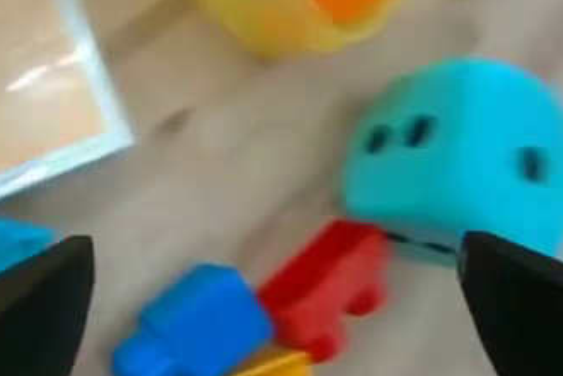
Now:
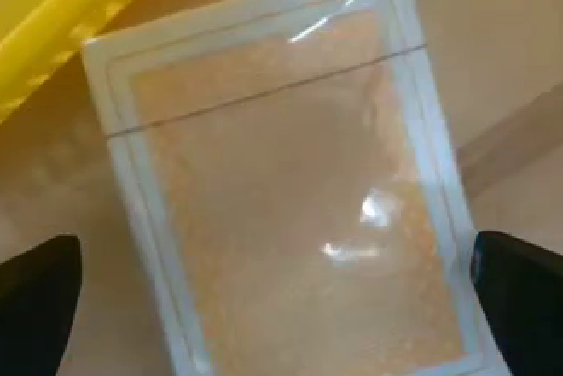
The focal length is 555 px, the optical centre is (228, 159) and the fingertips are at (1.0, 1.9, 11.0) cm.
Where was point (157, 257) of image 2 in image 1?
out of view
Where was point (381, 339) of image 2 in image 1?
[60, 125]
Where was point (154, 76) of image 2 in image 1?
out of view
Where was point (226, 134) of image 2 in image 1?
out of view
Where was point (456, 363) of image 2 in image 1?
[103, 134]
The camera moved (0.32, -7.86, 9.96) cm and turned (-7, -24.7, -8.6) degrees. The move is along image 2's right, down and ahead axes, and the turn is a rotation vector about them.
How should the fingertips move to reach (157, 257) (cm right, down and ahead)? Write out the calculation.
Same point in image 1: out of view, so can't triangulate
Depth by eye ≈ 10.4 cm
Right of the camera = (x − centre x) × depth / focal length = (157 − 228) × 10.4 / 555 = -1.3 cm
Down from the camera = (y − centre y) × depth / focal length = (257 − 159) × 10.4 / 555 = 1.8 cm
From the fingertips = (right, down, depth) − fingertips = (-1.3, 1.8, 10.4) − (1.0, 1.9, 11.0) = (-2.3, -0.1, -0.6) cm
Would the fingertips close on that exact spot? maybe
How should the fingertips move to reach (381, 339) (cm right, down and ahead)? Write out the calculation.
Same point in image 1: (60, 125)
Lens distortion: small
Corrected for the turn = (60, 125) rotated by (7, 24.7, 8.6) degrees = (315, 51)
Disparity in y = 51 − 339 = -288 px
Pixels from centre = 51 − 159 = -108 px
Depth = (focal length × move down − pixels from centre × move ahead) / disparity = (555 × (-7.86) − (-108) × 9.96) / (-288) = (-4362.3 − (-1075.68)) / (-288) = -3286.62 / (-288) = 11.4 cm
Right of the camera = (x − centre x) × depth / focal length = (381 − 228) × 11.4 / 555 = 3.1 cm
Down from the camera = (y − centre y) × depth / focal length = (339 − 159) × 11.4 / 555 = 3.7 cm
From the fingertips = (right, down, depth) − fingertips = (3.1, 3.7, 11.4) − (1.0, 1.9, 11.0) = (2.1, 1.8, 0.4) cm
Would the fingertips close on that exact spot? no
